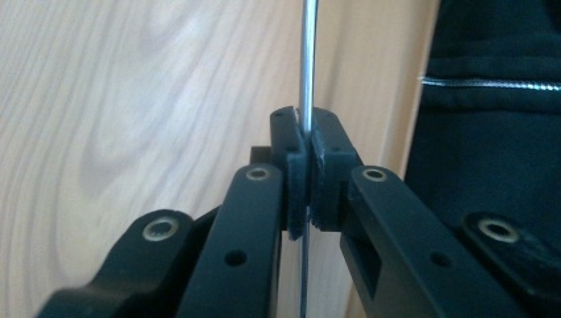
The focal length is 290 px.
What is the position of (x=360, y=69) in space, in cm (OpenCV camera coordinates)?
(4.5, -5.0, 16.1)

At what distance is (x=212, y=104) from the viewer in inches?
5.89

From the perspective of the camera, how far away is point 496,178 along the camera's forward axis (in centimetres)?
15.2

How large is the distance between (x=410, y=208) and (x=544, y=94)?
132mm

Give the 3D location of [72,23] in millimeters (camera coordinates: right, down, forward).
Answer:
(-107, -70, 147)

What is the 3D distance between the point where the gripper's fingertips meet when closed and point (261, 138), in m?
0.046

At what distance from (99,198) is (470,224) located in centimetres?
15.1

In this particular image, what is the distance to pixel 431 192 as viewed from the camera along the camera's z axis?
6.80 inches

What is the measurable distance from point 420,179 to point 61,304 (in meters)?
0.181

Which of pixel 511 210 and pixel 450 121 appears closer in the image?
pixel 511 210

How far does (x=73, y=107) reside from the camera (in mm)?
142

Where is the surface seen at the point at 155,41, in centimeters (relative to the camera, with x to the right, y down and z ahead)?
(-6.6, -6.2, 15.0)

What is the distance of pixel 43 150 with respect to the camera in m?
0.139

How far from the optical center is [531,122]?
14.2 centimetres

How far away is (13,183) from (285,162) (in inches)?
5.57

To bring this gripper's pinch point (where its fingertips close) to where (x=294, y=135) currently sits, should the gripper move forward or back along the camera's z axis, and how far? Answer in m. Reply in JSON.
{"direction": "back", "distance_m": 0.023}

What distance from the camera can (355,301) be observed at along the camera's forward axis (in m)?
0.145

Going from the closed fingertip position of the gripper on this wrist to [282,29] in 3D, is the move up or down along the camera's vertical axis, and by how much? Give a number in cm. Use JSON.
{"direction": "up", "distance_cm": 6.7}

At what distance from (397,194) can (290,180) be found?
27 millimetres

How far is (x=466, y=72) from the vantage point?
16.3cm

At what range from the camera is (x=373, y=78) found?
16.1cm

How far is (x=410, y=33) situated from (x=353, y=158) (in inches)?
5.03

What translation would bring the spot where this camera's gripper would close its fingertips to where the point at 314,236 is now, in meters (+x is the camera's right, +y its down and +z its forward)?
(0.013, 0.044, 0.040)
